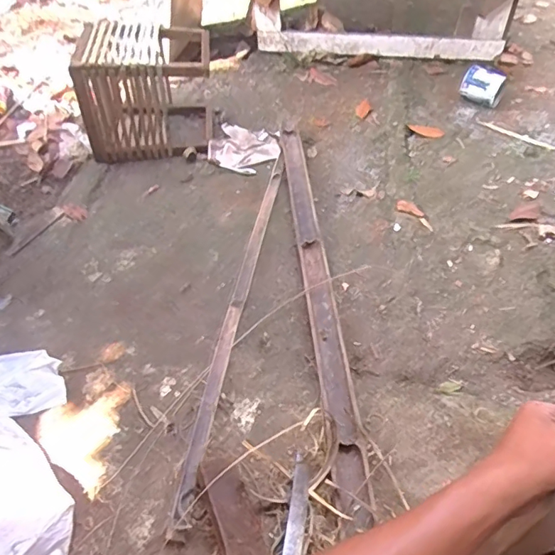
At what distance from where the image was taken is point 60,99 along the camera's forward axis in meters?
1.75

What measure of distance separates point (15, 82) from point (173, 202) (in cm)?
92.7

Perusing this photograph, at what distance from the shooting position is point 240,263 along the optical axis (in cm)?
117.0

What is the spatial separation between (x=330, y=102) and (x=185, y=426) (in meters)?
1.28

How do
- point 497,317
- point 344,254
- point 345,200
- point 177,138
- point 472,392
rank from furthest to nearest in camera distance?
1. point 177,138
2. point 345,200
3. point 344,254
4. point 497,317
5. point 472,392

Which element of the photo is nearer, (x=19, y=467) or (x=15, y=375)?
(x=19, y=467)

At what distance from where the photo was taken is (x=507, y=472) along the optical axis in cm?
37.1

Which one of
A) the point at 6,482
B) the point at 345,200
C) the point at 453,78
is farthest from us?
the point at 453,78

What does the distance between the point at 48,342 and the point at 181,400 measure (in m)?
0.34

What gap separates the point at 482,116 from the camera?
1.66 meters

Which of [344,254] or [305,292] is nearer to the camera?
[305,292]

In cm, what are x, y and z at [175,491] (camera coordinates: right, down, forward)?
(-17.3, 36.3, 81.1)

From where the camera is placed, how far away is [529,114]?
164.0 cm

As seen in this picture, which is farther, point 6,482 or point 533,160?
point 533,160

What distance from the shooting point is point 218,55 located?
2056mm

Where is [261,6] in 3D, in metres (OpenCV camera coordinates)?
(-0.062, -1.043, 1.882)

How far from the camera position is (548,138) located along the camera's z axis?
1.55 m

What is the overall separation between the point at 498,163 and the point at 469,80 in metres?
0.41

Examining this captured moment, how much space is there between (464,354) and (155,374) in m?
0.64

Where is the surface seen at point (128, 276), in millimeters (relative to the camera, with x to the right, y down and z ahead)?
(-367, -3, 1198)

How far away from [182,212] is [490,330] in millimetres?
841

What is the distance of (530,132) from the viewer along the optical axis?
1574 mm

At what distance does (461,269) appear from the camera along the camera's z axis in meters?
1.15
